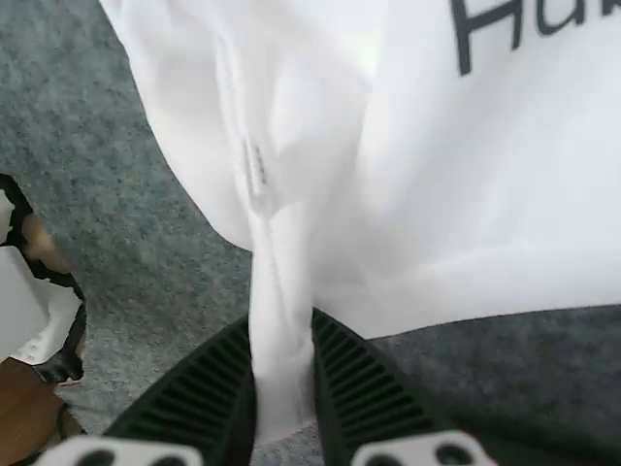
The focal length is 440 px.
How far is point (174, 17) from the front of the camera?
0.137m

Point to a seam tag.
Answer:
(257, 174)

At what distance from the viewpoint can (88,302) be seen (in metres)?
0.220

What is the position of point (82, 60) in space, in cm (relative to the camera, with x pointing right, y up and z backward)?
(-8.6, 6.3, -16.0)

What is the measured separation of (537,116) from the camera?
0.123m

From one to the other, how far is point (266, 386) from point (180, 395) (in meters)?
0.024

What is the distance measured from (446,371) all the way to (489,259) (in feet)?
0.193

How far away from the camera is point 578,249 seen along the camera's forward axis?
13.6 centimetres

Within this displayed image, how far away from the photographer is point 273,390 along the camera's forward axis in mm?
108

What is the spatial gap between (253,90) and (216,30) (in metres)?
0.020

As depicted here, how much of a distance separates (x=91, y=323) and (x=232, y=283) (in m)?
0.093

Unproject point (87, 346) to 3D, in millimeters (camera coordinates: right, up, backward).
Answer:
(-126, -61, -238)

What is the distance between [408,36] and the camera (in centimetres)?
12.2

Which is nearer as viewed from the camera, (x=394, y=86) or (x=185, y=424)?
(x=185, y=424)

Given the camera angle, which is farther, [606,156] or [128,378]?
[128,378]

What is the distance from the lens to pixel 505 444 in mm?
175

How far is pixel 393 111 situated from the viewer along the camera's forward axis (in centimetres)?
12.7
